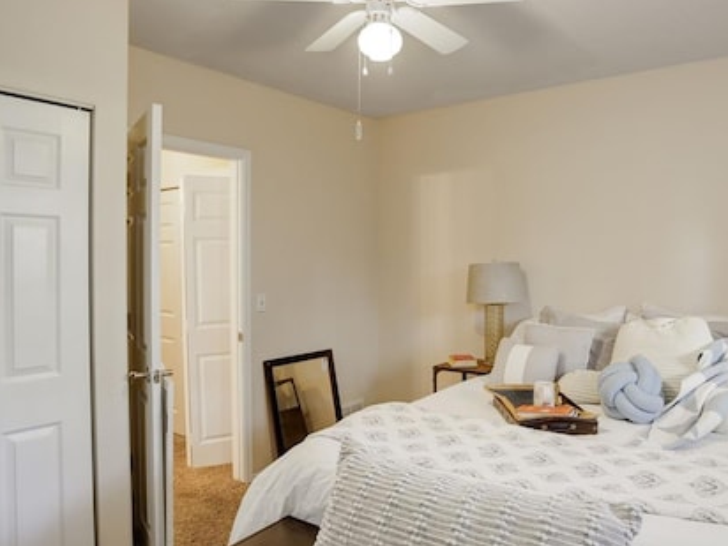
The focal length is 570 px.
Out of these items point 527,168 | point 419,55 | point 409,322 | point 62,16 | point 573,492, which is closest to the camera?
point 573,492

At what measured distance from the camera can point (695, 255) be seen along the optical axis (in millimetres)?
3037

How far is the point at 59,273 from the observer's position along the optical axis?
2.33 metres

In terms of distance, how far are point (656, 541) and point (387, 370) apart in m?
3.24

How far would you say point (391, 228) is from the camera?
450cm

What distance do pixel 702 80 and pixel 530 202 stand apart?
1234mm

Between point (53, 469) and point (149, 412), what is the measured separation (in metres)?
0.36

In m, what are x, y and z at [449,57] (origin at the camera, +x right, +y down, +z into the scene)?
(0.48, -1.19, 3.08)

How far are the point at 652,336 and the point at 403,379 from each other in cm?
218

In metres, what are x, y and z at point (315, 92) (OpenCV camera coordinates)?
(-0.31, -1.21, 3.85)

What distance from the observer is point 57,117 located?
7.60 feet

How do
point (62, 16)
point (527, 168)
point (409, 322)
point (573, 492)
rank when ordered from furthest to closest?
point (409, 322), point (527, 168), point (62, 16), point (573, 492)

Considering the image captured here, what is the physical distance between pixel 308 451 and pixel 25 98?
1650 millimetres

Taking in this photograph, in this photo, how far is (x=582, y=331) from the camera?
2939 mm

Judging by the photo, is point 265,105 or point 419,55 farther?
point 265,105

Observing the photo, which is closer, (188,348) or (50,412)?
(50,412)

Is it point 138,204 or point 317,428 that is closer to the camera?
point 138,204

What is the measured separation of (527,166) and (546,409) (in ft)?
6.39

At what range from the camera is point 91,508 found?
95.4 inches

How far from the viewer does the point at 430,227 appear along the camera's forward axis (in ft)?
13.9

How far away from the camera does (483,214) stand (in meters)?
3.95

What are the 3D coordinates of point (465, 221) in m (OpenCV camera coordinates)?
(0.74, -0.37, 4.05)

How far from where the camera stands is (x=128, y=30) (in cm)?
270
